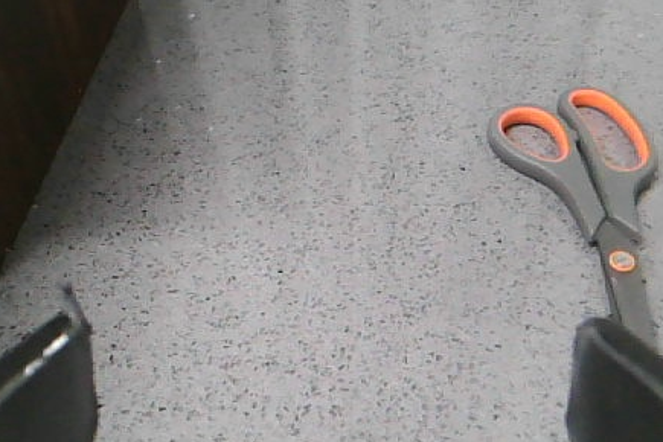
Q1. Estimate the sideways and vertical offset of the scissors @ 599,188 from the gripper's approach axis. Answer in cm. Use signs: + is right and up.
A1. 12.4, -6.4

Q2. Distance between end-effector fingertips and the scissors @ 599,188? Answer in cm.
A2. 26.5

